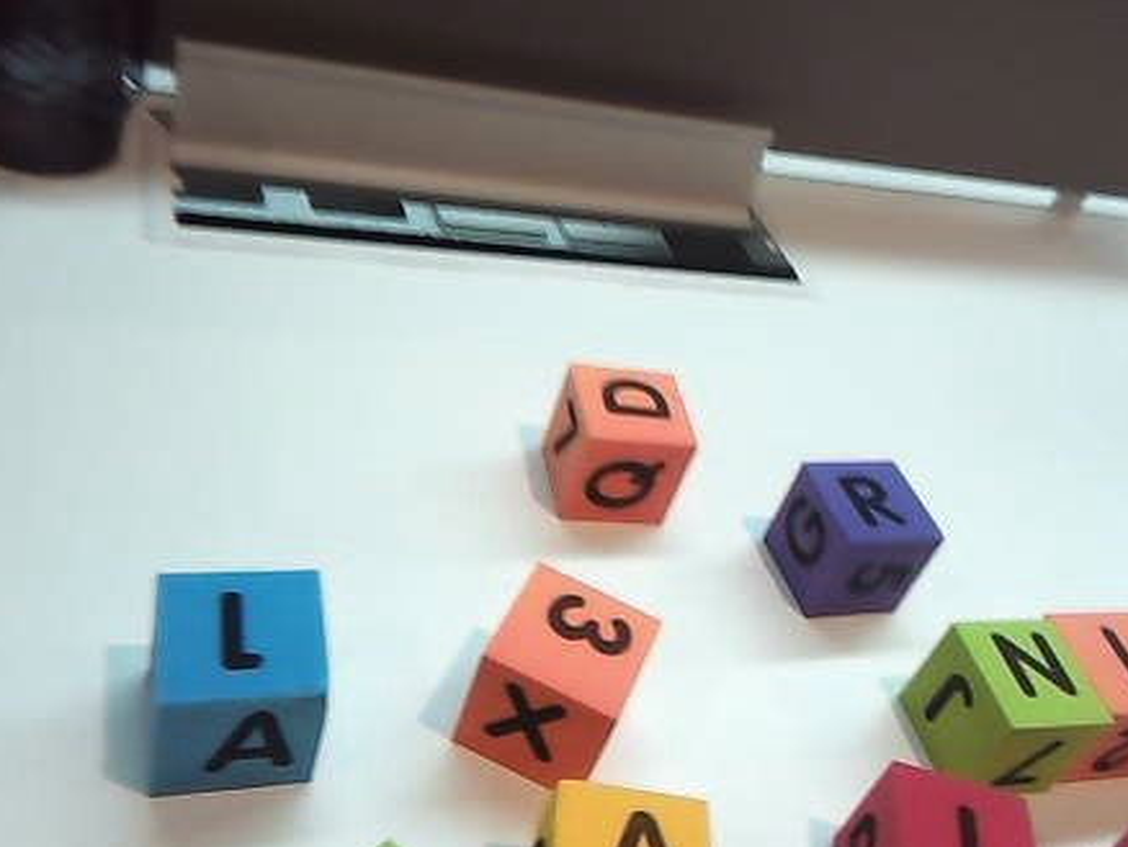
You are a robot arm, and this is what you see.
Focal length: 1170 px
the purple block at 851,539 grip opening	0.079 m
range to the purple block at 851,539	0.490 m
